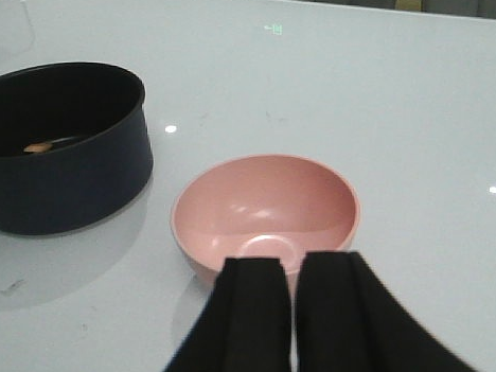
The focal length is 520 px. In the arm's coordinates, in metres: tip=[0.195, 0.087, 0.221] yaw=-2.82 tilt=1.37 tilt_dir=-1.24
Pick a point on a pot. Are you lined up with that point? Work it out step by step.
Pot: pixel (72, 146)
Spot straight below the gripper: (292, 293)
Error right in the image ≈ -0.166 m
Error up in the image ≈ 0.255 m
Image right, in the arm's axes = (cos(yaw), sin(yaw)) = (cos(-2.82), sin(-2.82)) = (-0.949, -0.316)
Image up, in the arm's axes = (-sin(yaw), cos(yaw)) = (0.316, -0.949)
Move = error right × image right + error up × image up = -0.166 × (-0.949, -0.316) + 0.255 × (0.316, -0.949) = (0.238, -0.190) m
Target = tip + move = (0.195, 0.087) + (0.238, -0.190) = (0.433, -0.103) m
Distance to move = √(0.238² + (-0.190)²) = 0.305 m
Lined up (within 0.02 m)? 0.305 ≥ 0.02, so no
